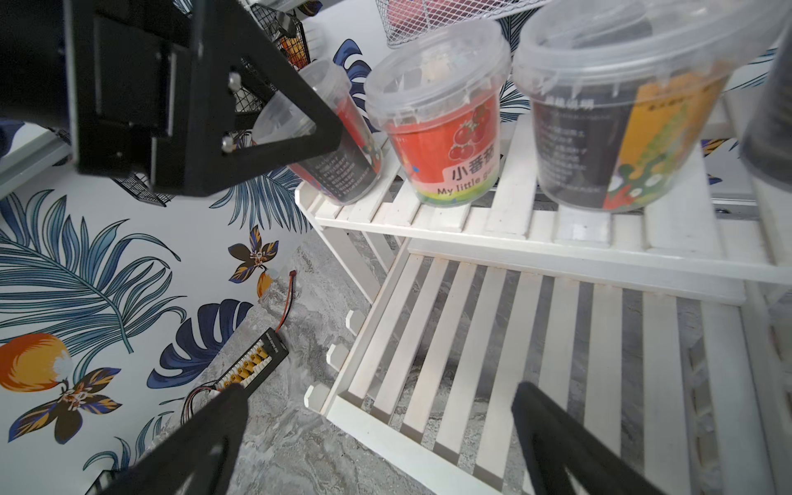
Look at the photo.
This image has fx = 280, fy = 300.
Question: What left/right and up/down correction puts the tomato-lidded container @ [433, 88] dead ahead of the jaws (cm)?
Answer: right: 2.0; up: 9.0

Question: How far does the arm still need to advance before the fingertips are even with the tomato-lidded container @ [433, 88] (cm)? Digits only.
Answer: 6.9

